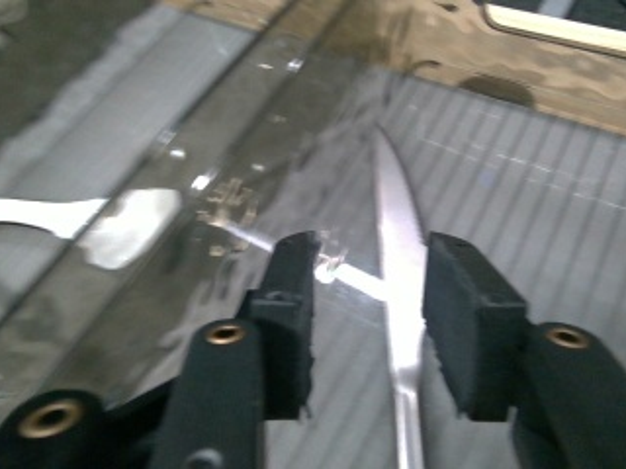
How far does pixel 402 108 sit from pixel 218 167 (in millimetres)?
120

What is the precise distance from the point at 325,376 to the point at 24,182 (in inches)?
8.38

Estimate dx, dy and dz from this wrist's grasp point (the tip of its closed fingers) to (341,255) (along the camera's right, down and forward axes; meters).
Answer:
(0.000, 0.003, 0.079)

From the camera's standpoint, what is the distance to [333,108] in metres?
0.21

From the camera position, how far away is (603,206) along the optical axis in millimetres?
177

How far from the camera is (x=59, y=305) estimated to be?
0.13m

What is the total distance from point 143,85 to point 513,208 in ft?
0.76

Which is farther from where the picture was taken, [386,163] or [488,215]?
[386,163]

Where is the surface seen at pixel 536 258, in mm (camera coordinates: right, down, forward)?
(93, 10, 172)

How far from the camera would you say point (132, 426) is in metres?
0.07

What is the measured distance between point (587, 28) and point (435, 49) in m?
0.07

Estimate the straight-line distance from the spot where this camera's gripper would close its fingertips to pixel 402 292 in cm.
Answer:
7.1

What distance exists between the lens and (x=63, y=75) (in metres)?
0.27

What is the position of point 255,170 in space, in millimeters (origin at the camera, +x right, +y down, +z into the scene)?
(-22, -24, 163)

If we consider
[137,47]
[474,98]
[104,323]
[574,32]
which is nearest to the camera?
[104,323]

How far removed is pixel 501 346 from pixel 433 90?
0.607 feet

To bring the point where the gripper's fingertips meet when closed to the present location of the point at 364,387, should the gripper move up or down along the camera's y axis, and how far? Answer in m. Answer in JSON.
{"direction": "down", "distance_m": 0.053}

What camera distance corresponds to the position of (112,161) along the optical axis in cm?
24.7

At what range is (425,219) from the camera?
0.627 feet

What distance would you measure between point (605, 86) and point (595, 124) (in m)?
0.02

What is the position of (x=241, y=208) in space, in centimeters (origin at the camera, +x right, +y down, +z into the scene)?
(-2.7, -1.0, 16.4)

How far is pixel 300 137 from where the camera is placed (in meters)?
0.19

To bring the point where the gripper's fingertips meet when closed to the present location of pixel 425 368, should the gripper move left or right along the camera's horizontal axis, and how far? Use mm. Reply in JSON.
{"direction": "right", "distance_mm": 30}

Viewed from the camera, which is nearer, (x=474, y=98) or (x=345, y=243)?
(x=345, y=243)

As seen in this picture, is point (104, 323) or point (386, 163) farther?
point (386, 163)

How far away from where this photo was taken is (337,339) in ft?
0.57

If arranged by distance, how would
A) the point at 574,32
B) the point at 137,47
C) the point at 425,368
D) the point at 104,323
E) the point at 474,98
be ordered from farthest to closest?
the point at 137,47 > the point at 474,98 > the point at 574,32 > the point at 425,368 > the point at 104,323
